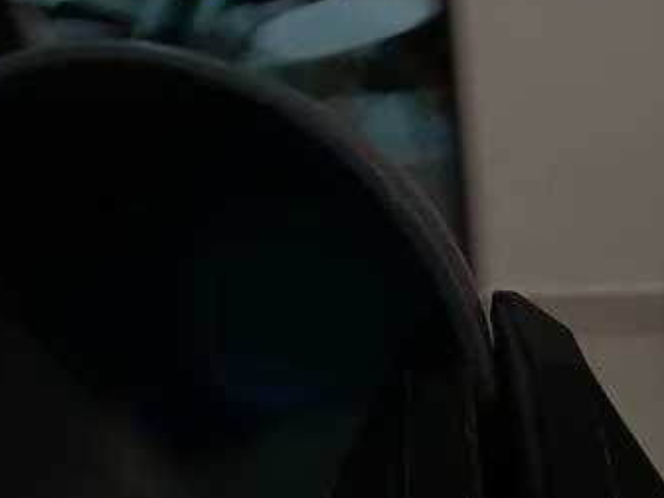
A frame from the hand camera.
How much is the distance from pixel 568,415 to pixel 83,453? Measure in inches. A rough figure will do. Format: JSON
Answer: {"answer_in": 3}
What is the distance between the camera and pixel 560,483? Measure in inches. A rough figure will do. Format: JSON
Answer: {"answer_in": 3}
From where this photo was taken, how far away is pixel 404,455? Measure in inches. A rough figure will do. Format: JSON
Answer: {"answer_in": 3}
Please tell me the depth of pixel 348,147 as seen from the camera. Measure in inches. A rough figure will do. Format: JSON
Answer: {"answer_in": 3}
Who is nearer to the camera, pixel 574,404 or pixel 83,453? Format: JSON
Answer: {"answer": "pixel 574,404"}
